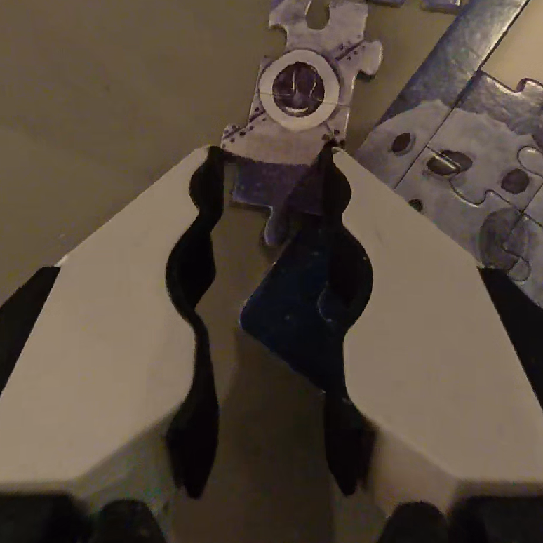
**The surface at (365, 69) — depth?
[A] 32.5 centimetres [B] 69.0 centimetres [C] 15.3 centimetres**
C

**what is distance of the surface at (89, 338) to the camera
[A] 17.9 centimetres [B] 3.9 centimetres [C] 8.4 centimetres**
C

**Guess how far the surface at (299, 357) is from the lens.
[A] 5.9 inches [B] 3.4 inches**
A

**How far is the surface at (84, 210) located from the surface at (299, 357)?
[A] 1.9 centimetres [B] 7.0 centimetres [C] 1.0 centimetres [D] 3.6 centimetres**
B

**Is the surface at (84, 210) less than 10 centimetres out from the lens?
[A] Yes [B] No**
B

